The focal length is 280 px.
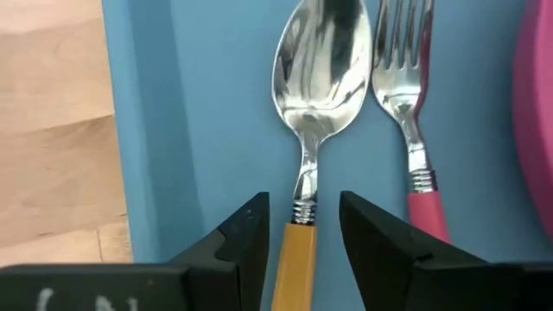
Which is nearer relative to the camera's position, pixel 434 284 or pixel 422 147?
pixel 434 284

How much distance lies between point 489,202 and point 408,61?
0.237 feet

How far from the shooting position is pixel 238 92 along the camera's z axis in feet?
0.41

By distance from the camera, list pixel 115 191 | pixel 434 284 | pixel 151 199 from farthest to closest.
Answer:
pixel 115 191 > pixel 151 199 > pixel 434 284

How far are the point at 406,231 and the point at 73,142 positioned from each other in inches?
5.36

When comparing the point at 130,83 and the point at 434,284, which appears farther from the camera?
the point at 130,83

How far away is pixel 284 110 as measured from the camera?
116mm

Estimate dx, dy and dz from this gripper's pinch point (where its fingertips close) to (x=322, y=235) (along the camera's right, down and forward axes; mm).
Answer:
(9, 14, 10)

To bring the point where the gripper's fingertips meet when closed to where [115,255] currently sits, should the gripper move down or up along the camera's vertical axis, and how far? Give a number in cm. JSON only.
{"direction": "down", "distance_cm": 2.2}

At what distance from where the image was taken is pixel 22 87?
12.5 cm

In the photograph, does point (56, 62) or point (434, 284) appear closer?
point (434, 284)

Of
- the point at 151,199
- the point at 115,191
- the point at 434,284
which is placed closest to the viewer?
the point at 434,284

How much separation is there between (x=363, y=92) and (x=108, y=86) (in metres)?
0.11

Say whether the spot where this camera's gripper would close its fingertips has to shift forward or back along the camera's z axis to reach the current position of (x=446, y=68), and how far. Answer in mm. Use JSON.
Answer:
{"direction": "forward", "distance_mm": 20}

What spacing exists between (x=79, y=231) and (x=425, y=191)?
0.481ft

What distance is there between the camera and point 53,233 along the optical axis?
4.65 inches

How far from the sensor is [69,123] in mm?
124

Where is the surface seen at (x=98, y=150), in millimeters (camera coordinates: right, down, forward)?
(-80, -3, 123)

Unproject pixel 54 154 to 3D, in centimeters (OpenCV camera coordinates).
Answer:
(-9.9, -0.2, 12.2)

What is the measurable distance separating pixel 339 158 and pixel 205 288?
92 mm

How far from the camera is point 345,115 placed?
0.12 m

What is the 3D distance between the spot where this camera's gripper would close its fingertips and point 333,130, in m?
0.03

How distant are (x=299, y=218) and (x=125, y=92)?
0.267 ft

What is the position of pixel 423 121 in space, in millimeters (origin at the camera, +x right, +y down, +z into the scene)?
(66, -17, 127)

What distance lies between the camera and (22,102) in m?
0.12

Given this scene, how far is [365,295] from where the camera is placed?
82 mm

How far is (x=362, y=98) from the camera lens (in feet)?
0.39
